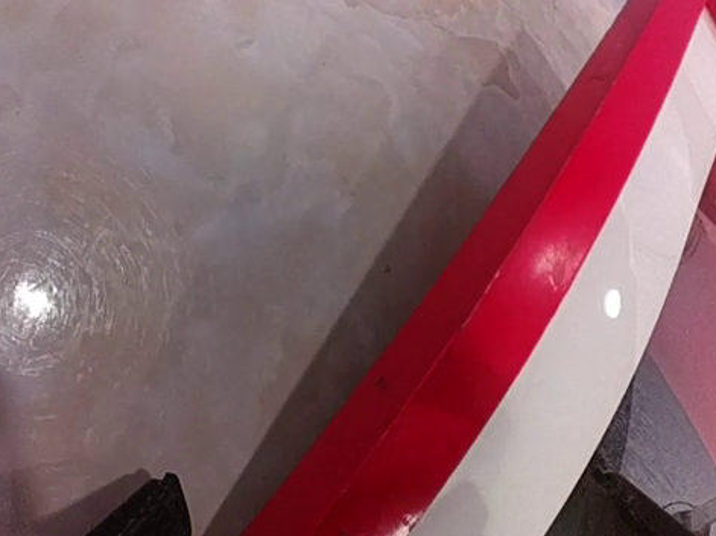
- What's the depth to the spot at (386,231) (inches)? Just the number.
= 6.5
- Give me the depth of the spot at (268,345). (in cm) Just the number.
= 13.4
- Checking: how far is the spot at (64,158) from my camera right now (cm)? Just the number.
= 10.8
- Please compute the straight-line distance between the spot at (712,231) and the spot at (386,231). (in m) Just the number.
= 0.122
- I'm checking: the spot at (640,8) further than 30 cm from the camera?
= nope
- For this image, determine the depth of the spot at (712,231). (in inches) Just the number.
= 6.6
